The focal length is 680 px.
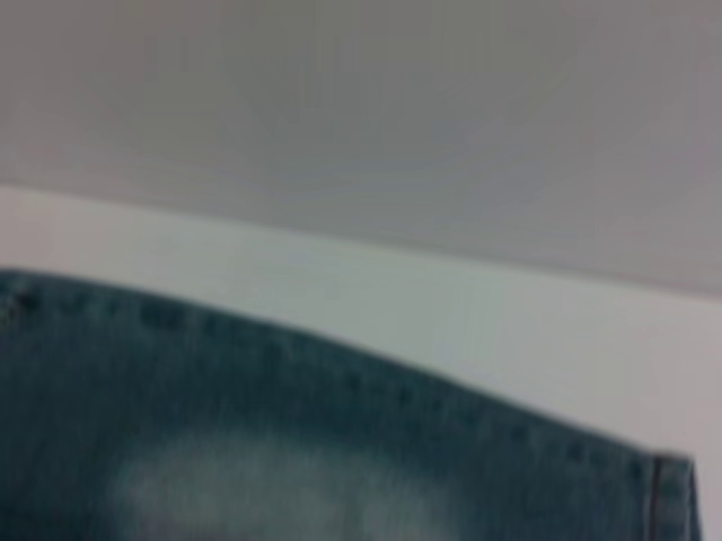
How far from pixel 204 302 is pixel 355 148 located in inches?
5.25

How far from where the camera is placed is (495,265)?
454mm

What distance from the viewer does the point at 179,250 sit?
0.458m

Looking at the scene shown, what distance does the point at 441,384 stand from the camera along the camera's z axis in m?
0.379

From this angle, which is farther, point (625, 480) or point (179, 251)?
point (179, 251)

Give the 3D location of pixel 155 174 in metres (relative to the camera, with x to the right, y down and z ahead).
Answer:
(-0.148, -0.068, 0.475)

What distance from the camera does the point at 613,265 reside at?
0.436 metres

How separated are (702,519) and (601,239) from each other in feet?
0.554

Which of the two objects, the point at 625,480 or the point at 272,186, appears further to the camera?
the point at 272,186

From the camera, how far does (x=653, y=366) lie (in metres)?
0.390

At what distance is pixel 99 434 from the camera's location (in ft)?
1.165

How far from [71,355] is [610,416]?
0.982ft

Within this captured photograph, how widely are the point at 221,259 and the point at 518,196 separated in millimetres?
195

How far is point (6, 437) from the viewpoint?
1.151 feet

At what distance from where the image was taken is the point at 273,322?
1.349ft

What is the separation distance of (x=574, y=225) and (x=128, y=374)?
27.7cm

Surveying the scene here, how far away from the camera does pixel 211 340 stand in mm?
401

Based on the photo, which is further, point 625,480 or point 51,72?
point 51,72

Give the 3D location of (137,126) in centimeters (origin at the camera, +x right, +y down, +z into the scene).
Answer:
(-15.1, -9.5, 44.8)

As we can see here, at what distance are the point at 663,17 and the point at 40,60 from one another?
358 millimetres

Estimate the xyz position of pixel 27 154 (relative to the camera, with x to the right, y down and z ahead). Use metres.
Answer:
(-0.244, -0.084, 0.494)
